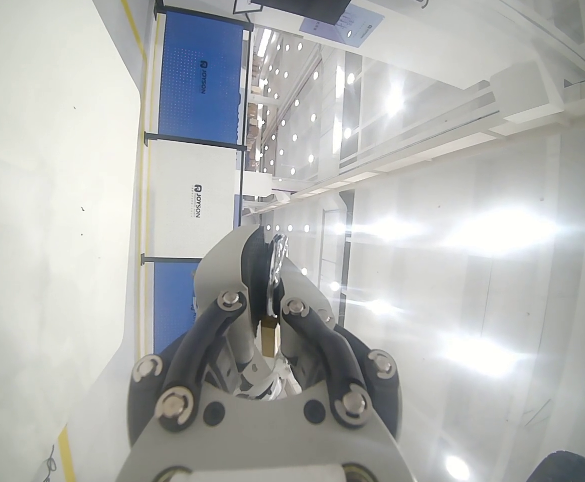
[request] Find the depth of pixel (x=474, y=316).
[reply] Maybe 394 centimetres.
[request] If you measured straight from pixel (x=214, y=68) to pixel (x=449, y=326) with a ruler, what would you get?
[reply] Best guess: 522 centimetres.
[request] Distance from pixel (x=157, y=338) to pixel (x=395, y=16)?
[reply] My estimate is 480 centimetres.
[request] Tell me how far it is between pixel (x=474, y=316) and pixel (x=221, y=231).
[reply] Approximately 420 centimetres.
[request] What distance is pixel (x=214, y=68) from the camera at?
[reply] Somewhere near 270 centimetres.
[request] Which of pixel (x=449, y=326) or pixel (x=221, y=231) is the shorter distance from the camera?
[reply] Should be pixel (x=221, y=231).
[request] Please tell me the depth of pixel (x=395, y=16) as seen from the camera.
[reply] 270 centimetres or so.
